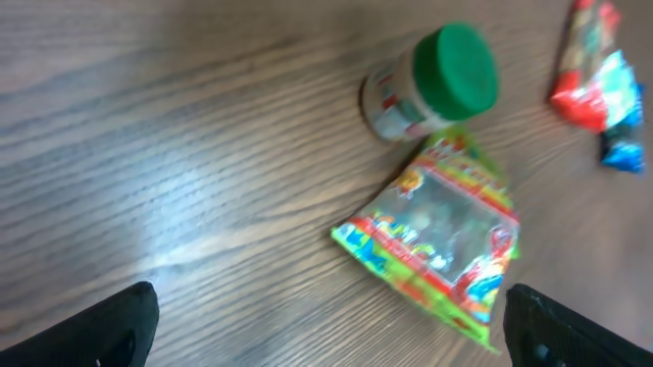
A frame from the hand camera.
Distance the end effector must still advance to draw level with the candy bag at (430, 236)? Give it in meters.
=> 0.123 m
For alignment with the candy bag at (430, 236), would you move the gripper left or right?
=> right
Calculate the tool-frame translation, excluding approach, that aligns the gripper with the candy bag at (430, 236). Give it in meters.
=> right by 0.073 m, down by 0.063 m
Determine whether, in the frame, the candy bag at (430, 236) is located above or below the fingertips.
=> above
